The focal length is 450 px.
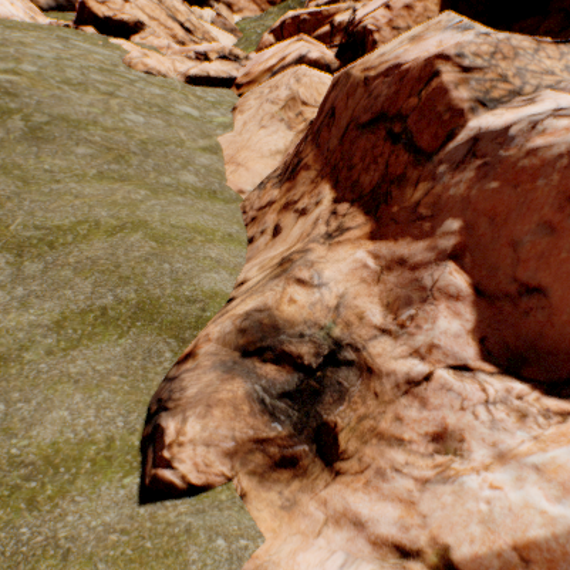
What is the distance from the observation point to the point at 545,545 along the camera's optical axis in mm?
4657

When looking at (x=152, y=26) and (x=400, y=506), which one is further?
(x=152, y=26)

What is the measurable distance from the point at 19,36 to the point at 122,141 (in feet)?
35.7

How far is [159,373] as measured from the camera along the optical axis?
9.11 m

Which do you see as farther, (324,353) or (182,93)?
(182,93)

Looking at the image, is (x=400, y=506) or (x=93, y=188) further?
(x=93, y=188)

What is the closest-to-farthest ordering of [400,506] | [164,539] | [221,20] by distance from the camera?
[400,506], [164,539], [221,20]

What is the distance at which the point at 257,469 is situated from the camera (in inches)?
297

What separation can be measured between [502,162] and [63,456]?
854 cm

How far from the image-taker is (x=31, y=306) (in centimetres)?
995

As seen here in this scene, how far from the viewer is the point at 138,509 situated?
271 inches

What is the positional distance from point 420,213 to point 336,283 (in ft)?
6.79

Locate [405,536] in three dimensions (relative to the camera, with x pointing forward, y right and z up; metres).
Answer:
(5.69, 1.56, -3.21)

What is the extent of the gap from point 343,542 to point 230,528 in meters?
1.72

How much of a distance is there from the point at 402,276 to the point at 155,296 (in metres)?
5.39

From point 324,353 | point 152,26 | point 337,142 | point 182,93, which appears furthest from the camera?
point 152,26

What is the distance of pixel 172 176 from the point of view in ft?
49.7

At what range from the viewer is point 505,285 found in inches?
272

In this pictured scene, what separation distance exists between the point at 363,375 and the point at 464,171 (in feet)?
13.2

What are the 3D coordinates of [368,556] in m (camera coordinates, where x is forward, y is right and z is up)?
(5.71, 1.09, -3.46)

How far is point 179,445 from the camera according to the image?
23.4 ft

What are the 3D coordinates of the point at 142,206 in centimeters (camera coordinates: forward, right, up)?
(1300, -389, 218)

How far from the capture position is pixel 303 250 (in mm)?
9618
